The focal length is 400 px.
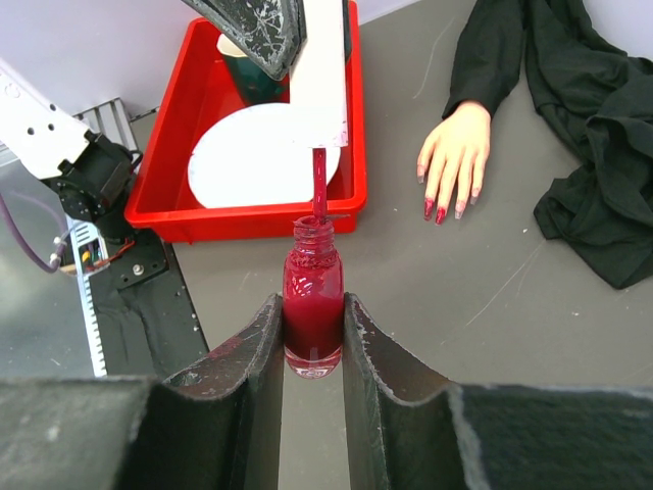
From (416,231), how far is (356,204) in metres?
0.108

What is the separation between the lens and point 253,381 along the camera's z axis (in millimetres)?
74

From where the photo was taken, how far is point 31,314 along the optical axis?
51.1 cm

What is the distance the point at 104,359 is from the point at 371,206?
0.377m

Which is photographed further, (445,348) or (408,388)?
(445,348)

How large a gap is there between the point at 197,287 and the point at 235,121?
250 millimetres

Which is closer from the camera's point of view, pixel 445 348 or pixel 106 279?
pixel 445 348

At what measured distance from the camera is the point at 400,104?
0.634m

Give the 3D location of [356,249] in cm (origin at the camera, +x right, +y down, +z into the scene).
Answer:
(3.8, 0.1, 50.6)

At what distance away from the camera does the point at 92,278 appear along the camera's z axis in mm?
527

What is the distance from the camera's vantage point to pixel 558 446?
0.034m

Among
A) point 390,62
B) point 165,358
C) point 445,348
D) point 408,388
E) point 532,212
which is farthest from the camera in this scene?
point 390,62

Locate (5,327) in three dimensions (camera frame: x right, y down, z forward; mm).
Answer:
(-411, 101, 506)

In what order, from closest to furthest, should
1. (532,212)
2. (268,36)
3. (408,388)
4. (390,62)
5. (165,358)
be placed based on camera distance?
(408,388)
(268,36)
(165,358)
(532,212)
(390,62)

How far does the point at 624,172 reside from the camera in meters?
0.439

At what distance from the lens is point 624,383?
1.272 feet

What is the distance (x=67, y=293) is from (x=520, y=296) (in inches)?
22.25

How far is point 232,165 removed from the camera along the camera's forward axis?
1.868 ft

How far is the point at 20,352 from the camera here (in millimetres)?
484

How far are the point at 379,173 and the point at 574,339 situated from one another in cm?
31.3

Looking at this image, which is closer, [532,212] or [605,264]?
[605,264]

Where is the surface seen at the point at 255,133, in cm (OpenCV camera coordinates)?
(-10.5, -17.0, 59.1)

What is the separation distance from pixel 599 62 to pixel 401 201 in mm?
354
